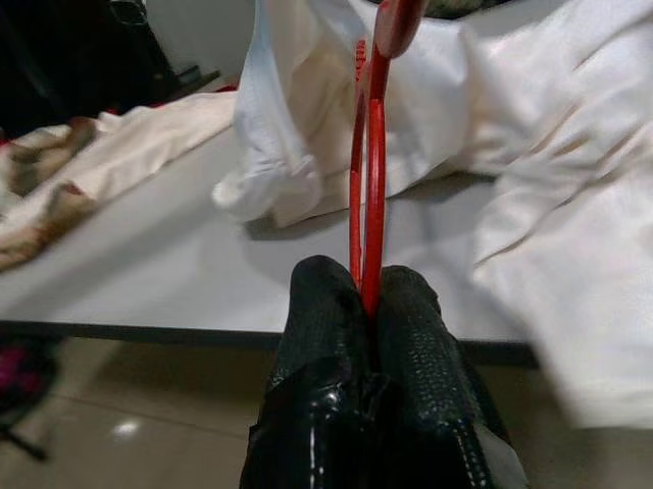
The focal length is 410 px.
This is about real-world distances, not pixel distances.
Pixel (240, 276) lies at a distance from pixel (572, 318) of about 19 centimetres.
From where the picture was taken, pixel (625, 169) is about 18 centimetres away.
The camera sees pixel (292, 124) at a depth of 23 centimetres.
